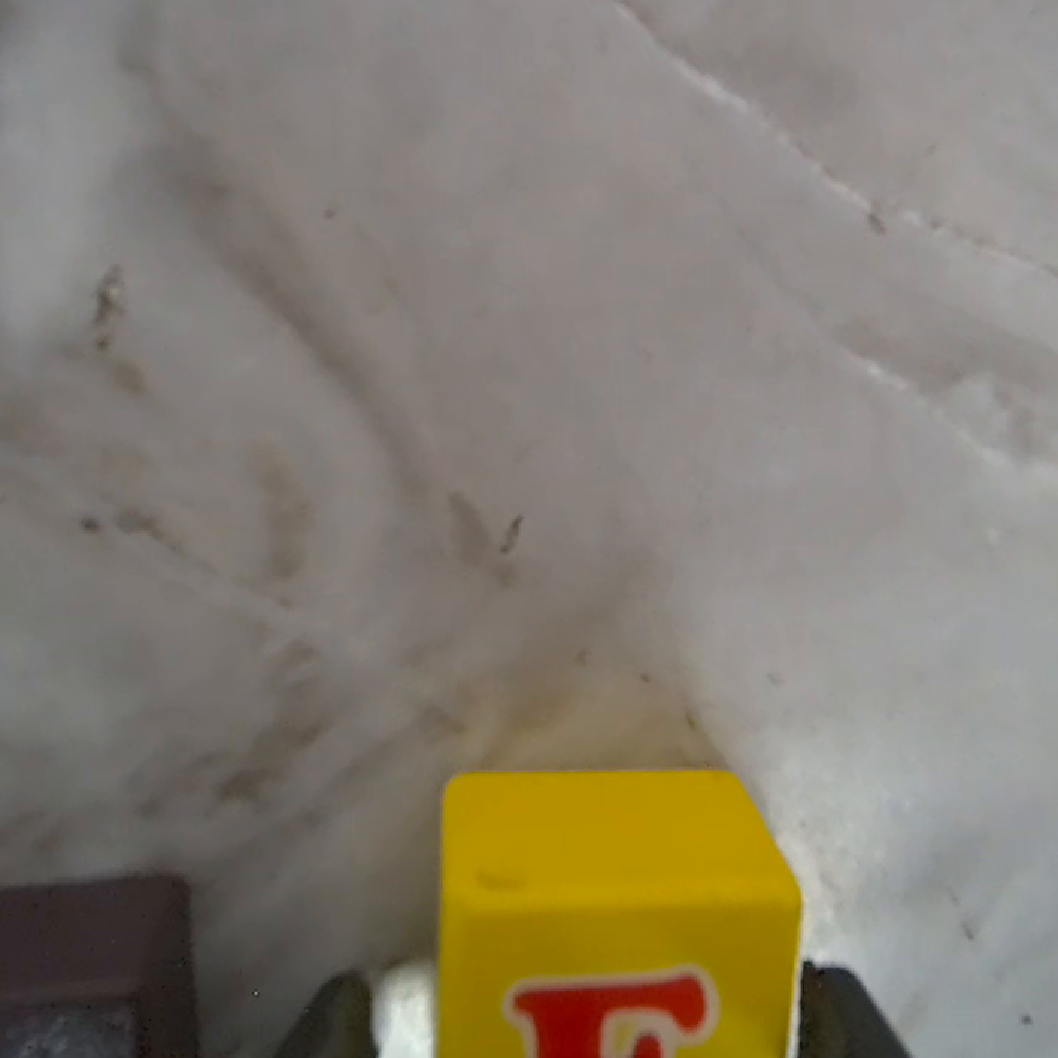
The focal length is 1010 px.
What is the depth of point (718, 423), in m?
0.091
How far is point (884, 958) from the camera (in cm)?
10.5
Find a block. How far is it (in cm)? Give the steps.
Position in the image: (612, 882)
Edge pixels: (439, 993), (791, 1002)
Size in pixels = √((791 - 439)² + (1002 - 993)²) = 352 px
Real size ≈ 2.8 cm
Depth = focal length · real size / size in pixels = 1010 · 2.8 / 352 = 8.0 cm
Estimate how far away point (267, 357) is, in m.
0.084
